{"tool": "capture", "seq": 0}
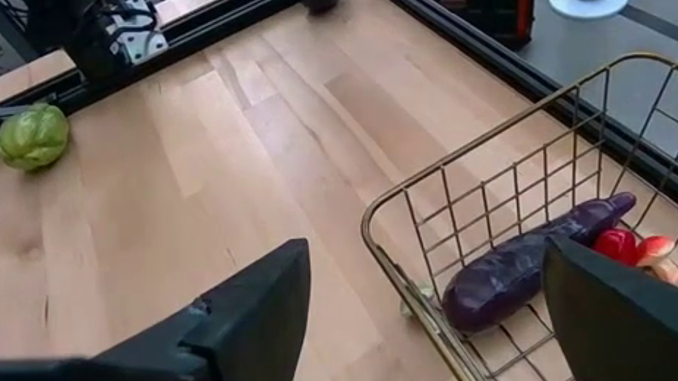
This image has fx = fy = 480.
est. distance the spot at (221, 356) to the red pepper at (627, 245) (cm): 33.7
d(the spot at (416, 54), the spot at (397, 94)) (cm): 6.7
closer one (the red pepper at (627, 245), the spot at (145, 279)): red pepper at (627, 245)
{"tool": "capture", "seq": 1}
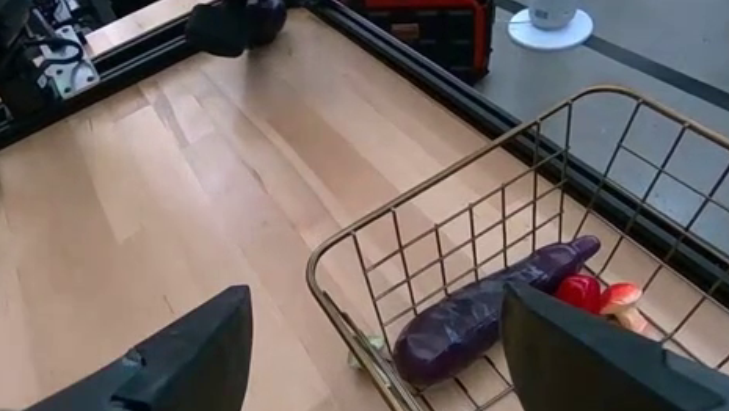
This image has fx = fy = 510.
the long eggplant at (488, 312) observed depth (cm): 33.1
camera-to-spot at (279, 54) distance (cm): 62.4
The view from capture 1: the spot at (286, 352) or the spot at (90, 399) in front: spot at (90, 399)
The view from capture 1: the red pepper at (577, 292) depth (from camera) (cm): 34.2
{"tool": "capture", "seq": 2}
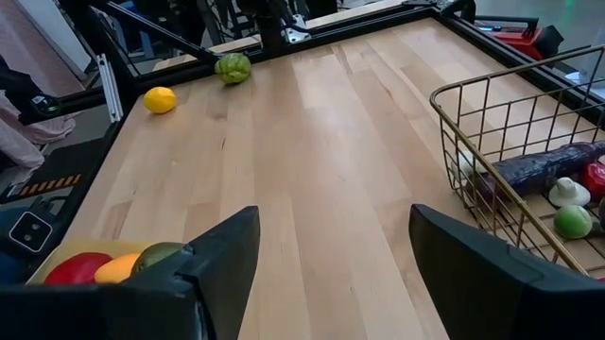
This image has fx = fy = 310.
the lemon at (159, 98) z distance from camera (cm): 60.9
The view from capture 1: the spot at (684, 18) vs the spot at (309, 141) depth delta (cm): 145.1
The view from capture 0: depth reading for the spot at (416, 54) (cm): 53.8
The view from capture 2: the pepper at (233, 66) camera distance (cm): 62.3
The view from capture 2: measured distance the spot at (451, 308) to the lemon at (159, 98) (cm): 64.5
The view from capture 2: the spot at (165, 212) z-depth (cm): 41.9
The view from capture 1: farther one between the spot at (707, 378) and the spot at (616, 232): spot at (616, 232)
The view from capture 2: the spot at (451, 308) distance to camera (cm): 8.1
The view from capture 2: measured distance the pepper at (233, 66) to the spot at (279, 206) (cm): 36.6
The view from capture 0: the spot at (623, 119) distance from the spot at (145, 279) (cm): 146.7
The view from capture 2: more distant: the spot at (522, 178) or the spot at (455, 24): spot at (455, 24)
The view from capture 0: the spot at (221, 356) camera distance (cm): 6.5
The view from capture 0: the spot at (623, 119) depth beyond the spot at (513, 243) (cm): 107.8
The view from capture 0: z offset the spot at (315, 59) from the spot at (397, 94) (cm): 7.7
